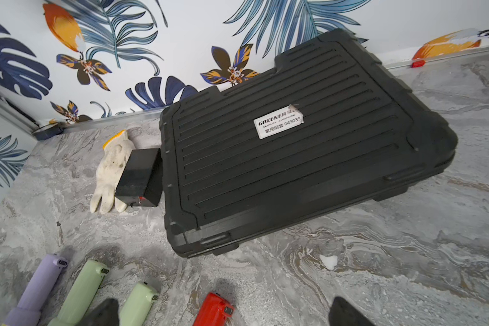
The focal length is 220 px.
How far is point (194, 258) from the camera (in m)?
0.34
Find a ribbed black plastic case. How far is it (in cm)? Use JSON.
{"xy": [244, 186], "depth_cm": 28.5}
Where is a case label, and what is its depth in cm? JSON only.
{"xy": [283, 119], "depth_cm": 31.5}
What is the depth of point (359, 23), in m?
0.37
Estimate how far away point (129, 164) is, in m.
0.42
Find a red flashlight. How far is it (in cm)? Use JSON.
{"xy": [217, 310], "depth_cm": 26.9}
